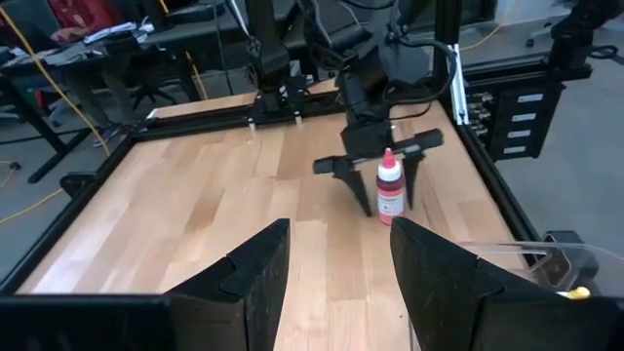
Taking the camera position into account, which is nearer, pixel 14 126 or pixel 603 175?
pixel 603 175

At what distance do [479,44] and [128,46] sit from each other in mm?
2806

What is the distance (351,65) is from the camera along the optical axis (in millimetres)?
396

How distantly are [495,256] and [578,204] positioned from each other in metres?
1.37

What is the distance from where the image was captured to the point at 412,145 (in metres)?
0.40

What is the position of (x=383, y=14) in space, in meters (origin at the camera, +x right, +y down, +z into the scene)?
(0.082, -0.196, 0.373)

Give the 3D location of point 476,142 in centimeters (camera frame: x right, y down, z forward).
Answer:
(27.7, -6.2, 54.0)

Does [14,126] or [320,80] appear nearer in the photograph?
[320,80]

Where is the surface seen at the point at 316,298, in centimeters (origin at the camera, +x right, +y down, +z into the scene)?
(0.2, 14.4, 37.7)

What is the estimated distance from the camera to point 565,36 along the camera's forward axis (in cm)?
59.5

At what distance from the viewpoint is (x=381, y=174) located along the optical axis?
1.287 feet

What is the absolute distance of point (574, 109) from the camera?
1.87 meters

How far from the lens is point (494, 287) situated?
6.1 cm

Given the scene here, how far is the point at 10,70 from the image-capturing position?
6.018ft

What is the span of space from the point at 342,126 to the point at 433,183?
246 millimetres

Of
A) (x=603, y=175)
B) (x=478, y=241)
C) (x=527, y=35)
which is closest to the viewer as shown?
(x=478, y=241)

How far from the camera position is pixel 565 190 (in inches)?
56.63

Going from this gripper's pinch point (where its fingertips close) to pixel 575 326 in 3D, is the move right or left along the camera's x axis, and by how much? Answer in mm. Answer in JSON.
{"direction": "right", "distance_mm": 24}

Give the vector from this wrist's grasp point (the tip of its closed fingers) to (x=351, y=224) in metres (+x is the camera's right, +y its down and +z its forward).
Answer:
(0.042, 0.047, 0.346)

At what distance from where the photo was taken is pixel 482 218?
42.4 centimetres

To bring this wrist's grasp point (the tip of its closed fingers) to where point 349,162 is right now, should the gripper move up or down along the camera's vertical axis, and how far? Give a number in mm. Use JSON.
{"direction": "up", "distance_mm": 42}

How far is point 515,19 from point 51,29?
3.88 m

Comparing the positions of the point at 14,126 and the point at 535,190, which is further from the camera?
the point at 14,126

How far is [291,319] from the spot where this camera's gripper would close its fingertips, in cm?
29.4

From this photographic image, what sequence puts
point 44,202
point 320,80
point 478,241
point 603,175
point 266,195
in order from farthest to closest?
1. point 44,202
2. point 603,175
3. point 320,80
4. point 266,195
5. point 478,241

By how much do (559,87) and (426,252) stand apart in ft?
2.46

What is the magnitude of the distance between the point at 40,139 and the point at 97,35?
173.6cm
